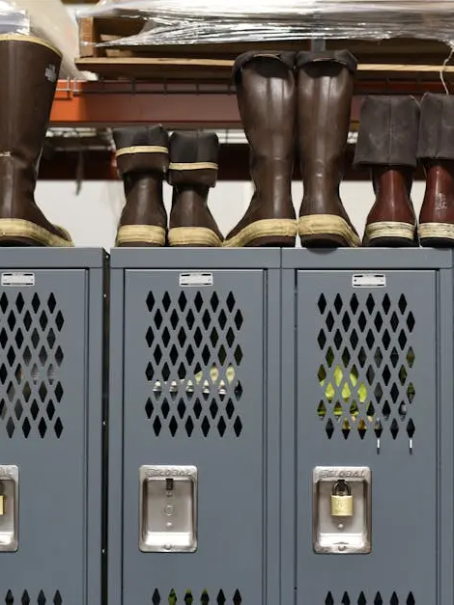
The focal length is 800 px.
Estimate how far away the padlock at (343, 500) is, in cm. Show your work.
Edge pixels: (342, 478), (342, 517)
True size ≈ 8.4 cm
Apparent size = 517 - 478 = 39 px
Depth = focal length · true size / apparent size = 800 · 8.4 / 39 = 172.3 cm
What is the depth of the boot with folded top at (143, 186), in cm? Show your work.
Edge pixels: (139, 126), (139, 247)
True size ≈ 28.8 cm
Apparent size = 247 - 126 = 121 px
Depth = focal length · true size / apparent size = 800 · 28.8 / 121 = 190.4 cm
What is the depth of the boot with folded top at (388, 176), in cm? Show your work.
Edge pixels: (387, 95), (383, 246)
True size ≈ 35.2 cm
Apparent size = √((387 - 383)² + (246 - 95)²) = 151 px
Depth = focal length · true size / apparent size = 800 · 35.2 / 151 = 186.5 cm
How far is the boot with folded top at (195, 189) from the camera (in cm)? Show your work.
Edge pixels: (195, 131), (195, 247)
True size ≈ 28.0 cm
Apparent size = 247 - 131 = 116 px
Depth = focal length · true size / apparent size = 800 · 28.0 / 116 = 193.1 cm
